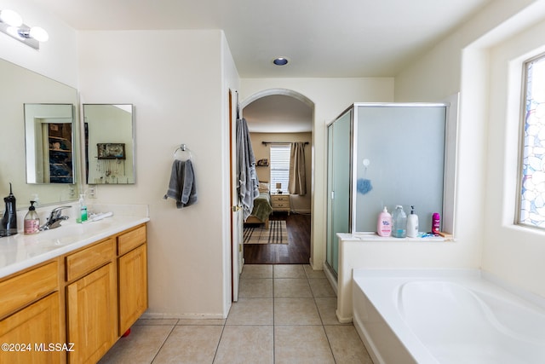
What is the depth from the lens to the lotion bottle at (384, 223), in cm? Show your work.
Opposite edges: (385, 206), (384, 236)
Real size parallel to the image plane ≈ 25.8 cm
Size in the image = √((385 − 384)² + (236 − 206)²) = 30 px
Focal length ≈ 230 px
Distance from the camera = focal length × real size ÷ size in the image = 230 × 25.8 ÷ 30 = 197.8 cm
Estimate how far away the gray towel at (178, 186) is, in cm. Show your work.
Opposite edges: (180, 160), (180, 208)
Real size parallel to the image plane ≈ 38.8 cm
Size in the image = 208 − 160 = 48 px
Distance from the camera = focal length × real size ÷ size in the image = 230 × 38.8 ÷ 48 = 185.9 cm
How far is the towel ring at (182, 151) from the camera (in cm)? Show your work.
Opposite edges: (173, 153), (191, 153)
Real size parallel to the image plane ≈ 15.2 cm
Size in the image = 191 − 173 = 18 px
Distance from the camera = focal length × real size ÷ size in the image = 230 × 15.2 ÷ 18 = 194.2 cm
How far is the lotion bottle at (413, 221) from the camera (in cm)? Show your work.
Opposite edges: (412, 205), (412, 238)
Real size parallel to the image plane ≈ 27.2 cm
Size in the image = 238 − 205 = 33 px
Distance from the camera = focal length × real size ÷ size in the image = 230 × 27.2 ÷ 33 = 189.6 cm
